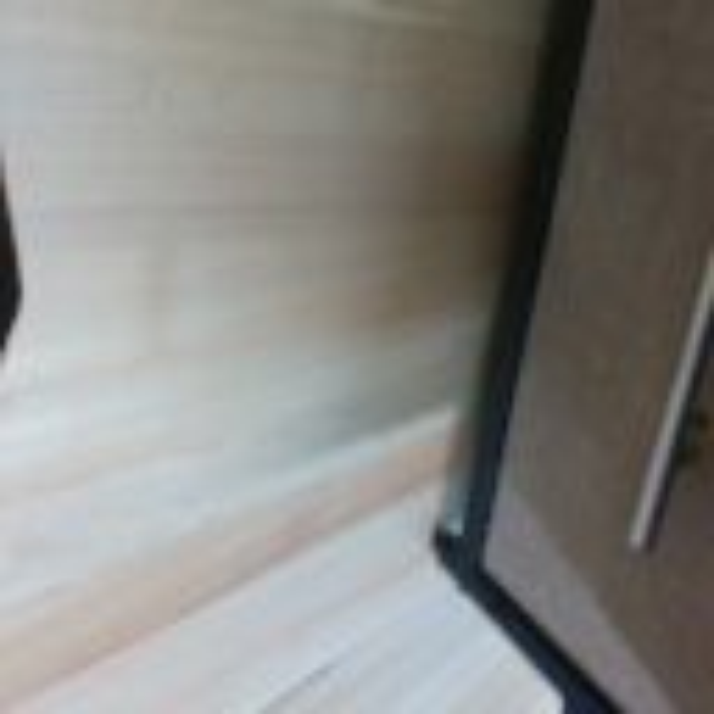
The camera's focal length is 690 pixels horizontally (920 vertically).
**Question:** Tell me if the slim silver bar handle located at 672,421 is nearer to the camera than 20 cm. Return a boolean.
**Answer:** false

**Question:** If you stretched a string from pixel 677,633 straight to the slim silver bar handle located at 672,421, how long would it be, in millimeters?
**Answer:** 97 mm

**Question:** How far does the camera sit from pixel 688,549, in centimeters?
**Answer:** 37.3 cm

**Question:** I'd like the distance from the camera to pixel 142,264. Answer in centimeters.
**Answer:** 27.3 cm

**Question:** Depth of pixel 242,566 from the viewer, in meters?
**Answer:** 0.367 m

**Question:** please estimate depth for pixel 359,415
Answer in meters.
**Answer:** 0.400 m

